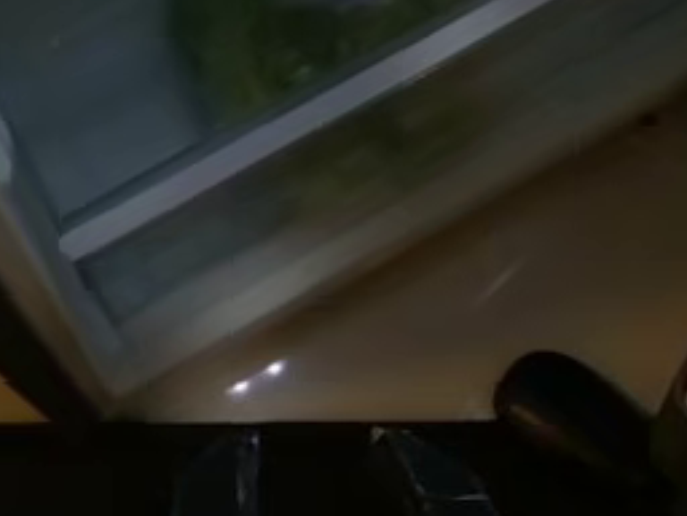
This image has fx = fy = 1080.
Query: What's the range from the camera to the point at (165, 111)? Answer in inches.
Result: About 19 inches.
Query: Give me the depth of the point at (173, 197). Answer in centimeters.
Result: About 38 centimeters.
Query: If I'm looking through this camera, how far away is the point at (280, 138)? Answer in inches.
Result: About 16 inches.
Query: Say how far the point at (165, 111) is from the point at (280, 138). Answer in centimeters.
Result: About 10 centimeters.
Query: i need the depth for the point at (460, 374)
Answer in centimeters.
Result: About 69 centimeters.
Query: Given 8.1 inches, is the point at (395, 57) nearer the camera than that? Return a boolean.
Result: False
